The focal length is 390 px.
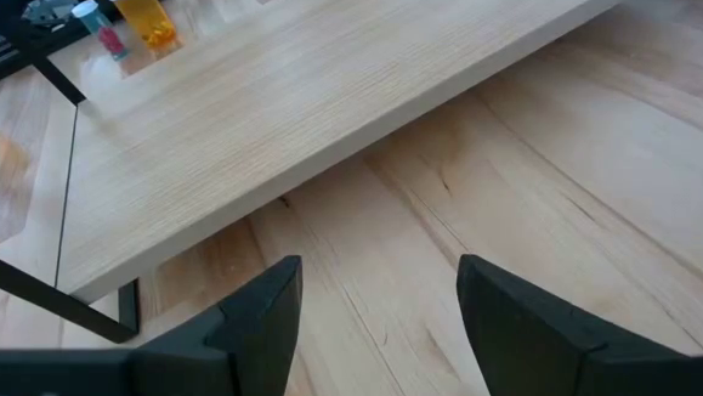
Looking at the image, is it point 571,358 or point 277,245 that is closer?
point 571,358

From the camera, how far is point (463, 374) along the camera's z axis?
0.15 meters

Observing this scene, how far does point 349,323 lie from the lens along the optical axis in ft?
0.58

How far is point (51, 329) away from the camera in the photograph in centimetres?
22.7

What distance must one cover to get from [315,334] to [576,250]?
12.0 cm

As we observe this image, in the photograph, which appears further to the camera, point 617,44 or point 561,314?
point 617,44

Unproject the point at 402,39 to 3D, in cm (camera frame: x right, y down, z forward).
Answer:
(3.0, -9.4, 23.5)

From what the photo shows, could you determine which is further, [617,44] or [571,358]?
[617,44]

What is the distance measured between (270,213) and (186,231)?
6.0 centimetres

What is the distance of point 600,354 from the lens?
0.187 feet

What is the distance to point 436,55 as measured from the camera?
21.4 cm

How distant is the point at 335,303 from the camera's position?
0.18 m

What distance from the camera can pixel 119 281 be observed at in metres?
0.18

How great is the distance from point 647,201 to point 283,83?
0.649 ft

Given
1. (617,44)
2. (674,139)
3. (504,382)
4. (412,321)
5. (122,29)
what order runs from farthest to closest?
(122,29) > (617,44) > (674,139) > (412,321) > (504,382)

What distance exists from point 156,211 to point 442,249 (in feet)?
0.47

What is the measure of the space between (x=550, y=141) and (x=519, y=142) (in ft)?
0.05

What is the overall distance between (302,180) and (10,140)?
1.443 ft

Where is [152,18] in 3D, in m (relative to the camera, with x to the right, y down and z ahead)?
(-0.236, -0.212, 0.461)

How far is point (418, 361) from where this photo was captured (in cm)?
15.7

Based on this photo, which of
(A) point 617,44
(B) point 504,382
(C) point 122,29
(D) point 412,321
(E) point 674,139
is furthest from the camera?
(C) point 122,29

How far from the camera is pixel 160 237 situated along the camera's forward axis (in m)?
0.18

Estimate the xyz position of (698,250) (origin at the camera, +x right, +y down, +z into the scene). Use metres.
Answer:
(0.136, 0.021, 0.154)
